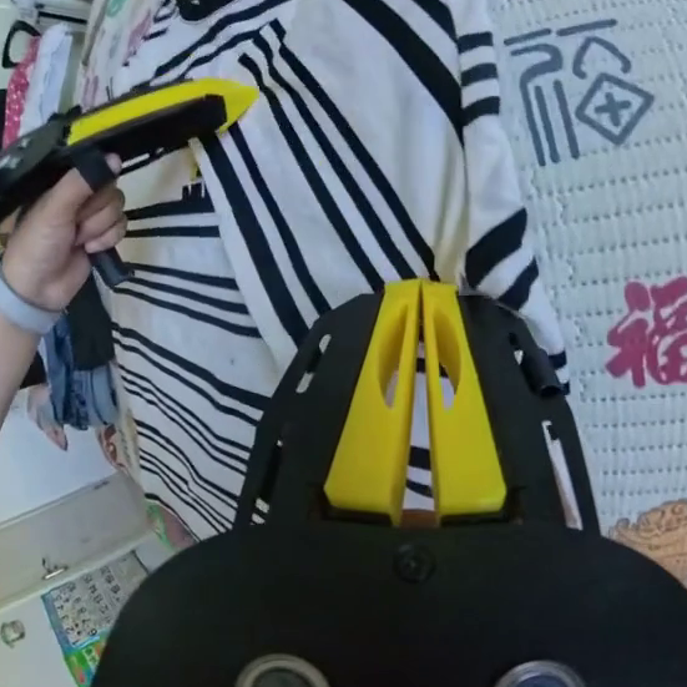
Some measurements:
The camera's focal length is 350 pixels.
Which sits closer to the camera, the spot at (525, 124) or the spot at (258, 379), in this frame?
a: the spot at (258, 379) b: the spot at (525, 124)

b

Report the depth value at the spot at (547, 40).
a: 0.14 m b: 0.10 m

b

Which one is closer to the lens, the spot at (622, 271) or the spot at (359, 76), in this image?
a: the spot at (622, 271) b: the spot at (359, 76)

a

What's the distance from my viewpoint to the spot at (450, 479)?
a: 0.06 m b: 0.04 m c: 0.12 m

a

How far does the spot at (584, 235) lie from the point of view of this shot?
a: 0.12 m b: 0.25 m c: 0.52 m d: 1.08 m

a

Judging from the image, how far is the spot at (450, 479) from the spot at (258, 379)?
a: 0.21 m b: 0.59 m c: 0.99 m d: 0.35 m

a

